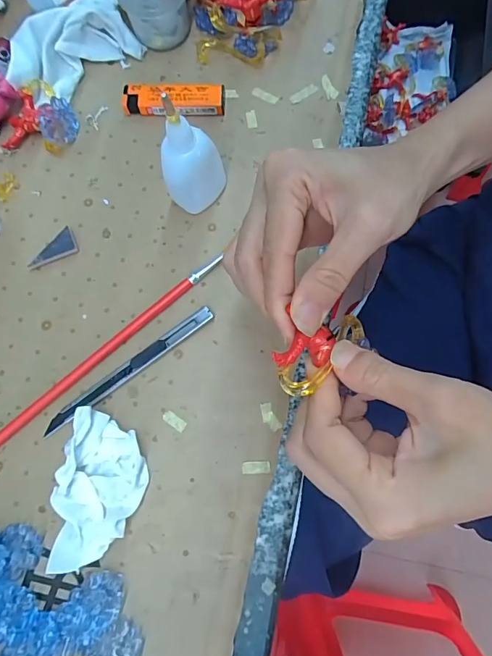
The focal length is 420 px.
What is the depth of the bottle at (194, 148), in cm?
28.2
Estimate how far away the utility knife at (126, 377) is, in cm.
29.6
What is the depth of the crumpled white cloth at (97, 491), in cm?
27.0
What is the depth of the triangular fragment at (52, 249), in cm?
31.8
